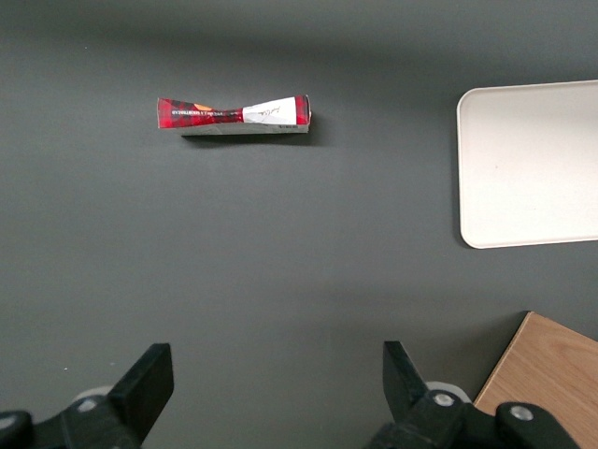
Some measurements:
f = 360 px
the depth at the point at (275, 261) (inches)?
The depth is 24.6 inches.
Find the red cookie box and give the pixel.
(234, 114)
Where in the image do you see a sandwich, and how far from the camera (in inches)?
There isn't a sandwich in this view.
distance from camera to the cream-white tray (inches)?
It's about 24.0 inches away.
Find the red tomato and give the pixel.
I don't see a red tomato.
